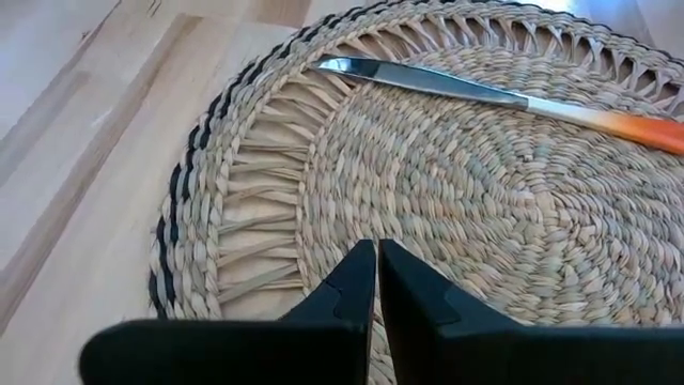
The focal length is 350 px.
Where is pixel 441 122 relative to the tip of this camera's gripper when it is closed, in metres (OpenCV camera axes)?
(0.049, -0.064, 0.100)

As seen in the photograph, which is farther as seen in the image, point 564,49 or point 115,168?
point 564,49

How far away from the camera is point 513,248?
7.19 inches

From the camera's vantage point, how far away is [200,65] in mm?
218

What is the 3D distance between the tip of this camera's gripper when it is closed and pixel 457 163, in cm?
11.2

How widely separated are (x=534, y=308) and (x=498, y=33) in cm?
19.5

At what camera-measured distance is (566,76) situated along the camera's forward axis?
0.237m

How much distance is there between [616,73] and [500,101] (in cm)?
9.6

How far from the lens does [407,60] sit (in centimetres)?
23.2

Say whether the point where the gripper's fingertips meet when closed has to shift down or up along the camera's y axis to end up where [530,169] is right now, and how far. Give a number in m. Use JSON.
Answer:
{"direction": "up", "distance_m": 0.035}

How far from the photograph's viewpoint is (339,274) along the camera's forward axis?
77 millimetres

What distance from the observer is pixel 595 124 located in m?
0.215

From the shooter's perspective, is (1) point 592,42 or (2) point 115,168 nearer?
(2) point 115,168

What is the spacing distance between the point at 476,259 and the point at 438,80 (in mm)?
113

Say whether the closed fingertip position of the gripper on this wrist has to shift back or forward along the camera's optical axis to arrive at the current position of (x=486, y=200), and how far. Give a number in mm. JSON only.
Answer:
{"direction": "forward", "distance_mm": 84}

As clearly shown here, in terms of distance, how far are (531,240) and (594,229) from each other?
0.036 m

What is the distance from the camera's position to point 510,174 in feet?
0.655

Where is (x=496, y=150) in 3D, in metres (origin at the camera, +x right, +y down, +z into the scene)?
(0.090, -0.028, 0.206)

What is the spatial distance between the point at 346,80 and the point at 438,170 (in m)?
0.084

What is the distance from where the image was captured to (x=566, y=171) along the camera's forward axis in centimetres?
20.4

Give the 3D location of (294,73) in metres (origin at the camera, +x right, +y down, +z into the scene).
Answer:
(-0.032, -0.079, 0.220)

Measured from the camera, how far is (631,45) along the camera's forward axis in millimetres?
248

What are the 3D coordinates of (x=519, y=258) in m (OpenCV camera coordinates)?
(0.092, 0.032, 0.180)

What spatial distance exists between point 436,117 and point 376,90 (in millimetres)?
41
